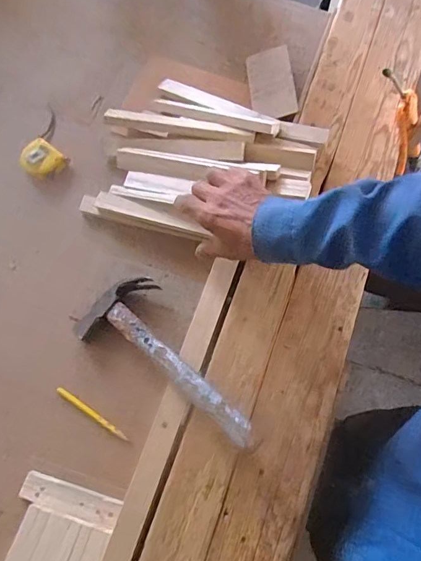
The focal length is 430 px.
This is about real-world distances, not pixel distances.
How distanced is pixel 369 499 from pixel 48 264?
1.862 ft

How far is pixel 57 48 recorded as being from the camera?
0.76 meters

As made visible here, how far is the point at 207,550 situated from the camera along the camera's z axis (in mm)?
488

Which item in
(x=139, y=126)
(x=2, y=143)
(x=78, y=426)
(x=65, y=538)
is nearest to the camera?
(x=65, y=538)

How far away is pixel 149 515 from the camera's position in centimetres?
50.2

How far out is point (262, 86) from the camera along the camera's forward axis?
69.4cm

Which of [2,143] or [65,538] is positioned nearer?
[65,538]

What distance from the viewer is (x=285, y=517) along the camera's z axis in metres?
0.50

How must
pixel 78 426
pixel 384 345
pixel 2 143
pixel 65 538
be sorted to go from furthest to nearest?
pixel 384 345
pixel 2 143
pixel 78 426
pixel 65 538

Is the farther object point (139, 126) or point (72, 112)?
point (72, 112)

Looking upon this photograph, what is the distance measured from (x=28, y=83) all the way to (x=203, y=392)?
57.6 centimetres

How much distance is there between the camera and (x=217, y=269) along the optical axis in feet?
1.90

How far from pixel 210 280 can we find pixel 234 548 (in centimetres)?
32.8

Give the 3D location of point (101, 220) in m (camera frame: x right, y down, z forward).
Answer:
(-0.154, -0.087, 0.659)

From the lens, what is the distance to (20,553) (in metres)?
0.51

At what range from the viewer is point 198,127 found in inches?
24.49

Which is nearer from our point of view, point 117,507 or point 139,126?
point 117,507

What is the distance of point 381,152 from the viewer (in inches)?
25.39

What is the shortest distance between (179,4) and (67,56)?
207 mm

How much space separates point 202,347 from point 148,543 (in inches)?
9.21

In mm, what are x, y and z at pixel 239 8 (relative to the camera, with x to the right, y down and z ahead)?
(61, -480, 773)

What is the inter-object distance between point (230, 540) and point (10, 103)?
713mm

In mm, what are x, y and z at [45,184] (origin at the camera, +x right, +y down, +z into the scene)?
(-238, -140, 679)
